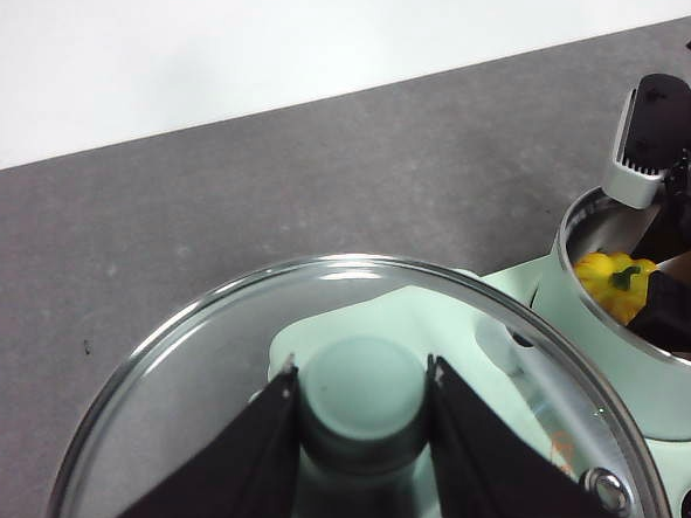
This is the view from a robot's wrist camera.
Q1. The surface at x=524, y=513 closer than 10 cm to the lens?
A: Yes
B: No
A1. A

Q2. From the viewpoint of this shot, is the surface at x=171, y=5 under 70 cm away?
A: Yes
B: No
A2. A

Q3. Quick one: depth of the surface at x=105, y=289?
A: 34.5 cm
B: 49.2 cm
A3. B

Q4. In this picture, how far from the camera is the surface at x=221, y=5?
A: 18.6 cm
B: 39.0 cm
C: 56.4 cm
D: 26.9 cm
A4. C

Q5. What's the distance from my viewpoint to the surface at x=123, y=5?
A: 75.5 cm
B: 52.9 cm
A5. B

